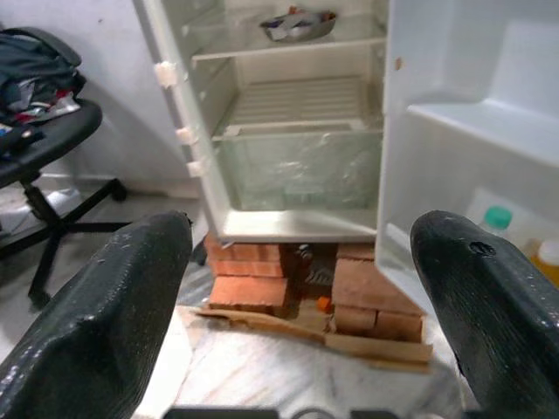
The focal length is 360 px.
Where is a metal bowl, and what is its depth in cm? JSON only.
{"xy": [297, 24], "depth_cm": 66.6}
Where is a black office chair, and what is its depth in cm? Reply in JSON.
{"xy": [43, 147], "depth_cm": 94.1}
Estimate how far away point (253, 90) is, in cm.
93.6
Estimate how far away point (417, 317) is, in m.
0.788
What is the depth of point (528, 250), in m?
0.476
